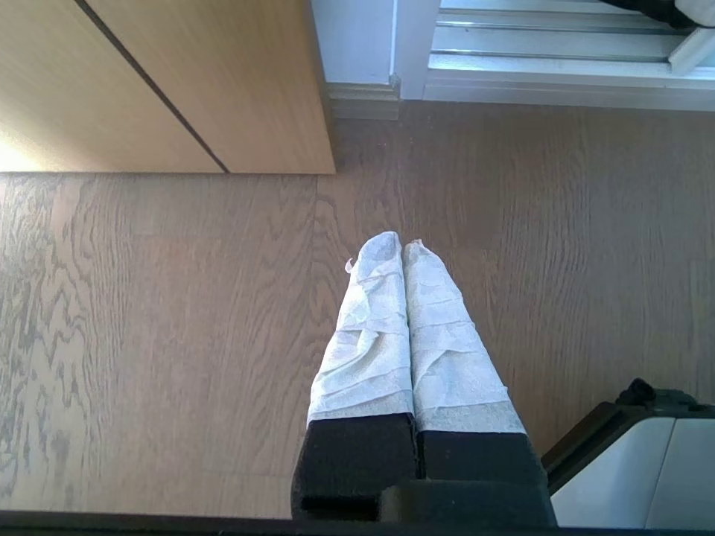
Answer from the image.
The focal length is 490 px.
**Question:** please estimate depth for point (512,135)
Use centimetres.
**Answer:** roughly 73.0 cm

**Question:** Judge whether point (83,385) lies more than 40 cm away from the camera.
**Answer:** yes

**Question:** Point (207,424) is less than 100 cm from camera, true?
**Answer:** yes

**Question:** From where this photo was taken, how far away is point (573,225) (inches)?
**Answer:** roughly 28.0 in

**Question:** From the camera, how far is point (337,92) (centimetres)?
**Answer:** roughly 68.1 cm

